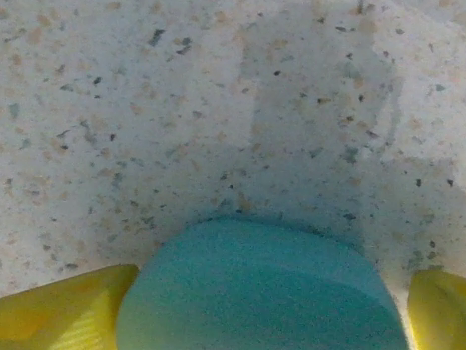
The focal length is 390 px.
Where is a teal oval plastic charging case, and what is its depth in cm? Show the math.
Location: (241, 303)
Edge pixels: (123, 303), (392, 303)
Size in the image = 392 - 123 = 269 px
Actual size ≈ 5.2 cm
Distance = focal length · actual size / size in the image = 390 · 5.2 / 269 = 7.5 cm
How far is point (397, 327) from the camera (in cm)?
7.2
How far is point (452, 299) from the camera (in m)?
0.073
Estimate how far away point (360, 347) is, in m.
0.072
